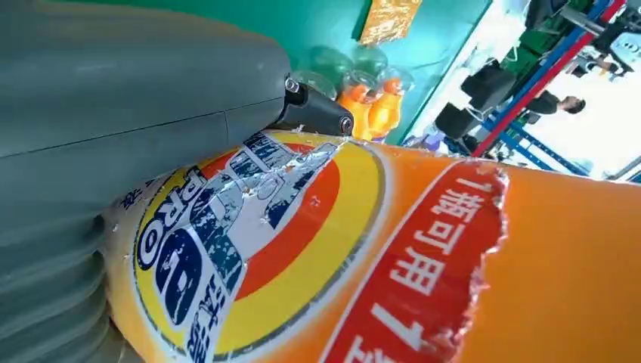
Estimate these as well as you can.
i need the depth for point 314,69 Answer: approximately 40.0 cm
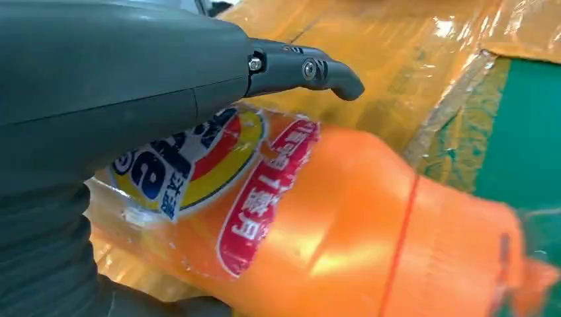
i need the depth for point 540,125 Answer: approximately 16.3 cm
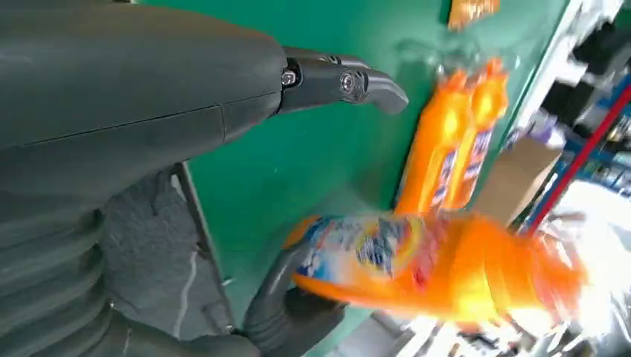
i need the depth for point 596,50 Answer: approximately 71.6 cm
